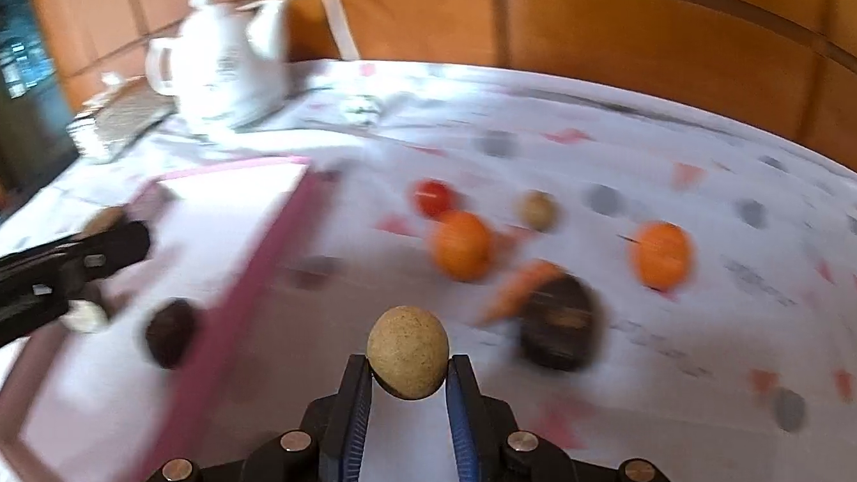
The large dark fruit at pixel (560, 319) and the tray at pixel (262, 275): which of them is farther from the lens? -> The tray.
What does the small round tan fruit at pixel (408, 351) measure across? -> 0.025 m.
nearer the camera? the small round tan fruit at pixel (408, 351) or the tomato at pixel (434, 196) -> The small round tan fruit.
